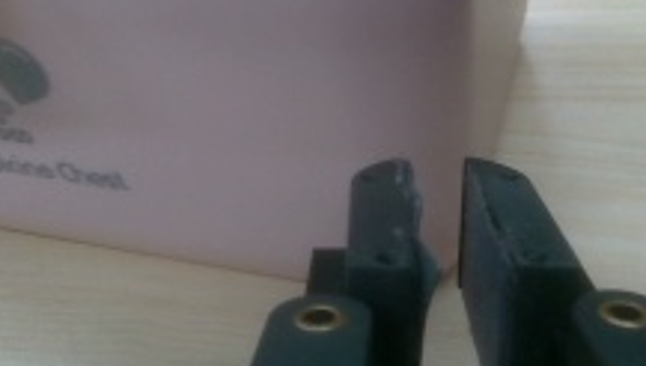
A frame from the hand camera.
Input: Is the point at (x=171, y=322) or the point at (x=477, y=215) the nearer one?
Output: point at (x=477, y=215)
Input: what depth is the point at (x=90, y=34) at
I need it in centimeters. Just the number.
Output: 13.4
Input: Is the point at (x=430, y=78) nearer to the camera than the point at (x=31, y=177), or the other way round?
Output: point at (x=430, y=78)
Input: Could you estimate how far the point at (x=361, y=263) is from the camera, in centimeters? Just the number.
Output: 7.7
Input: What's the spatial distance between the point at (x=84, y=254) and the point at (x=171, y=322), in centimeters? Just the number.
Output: 4.2
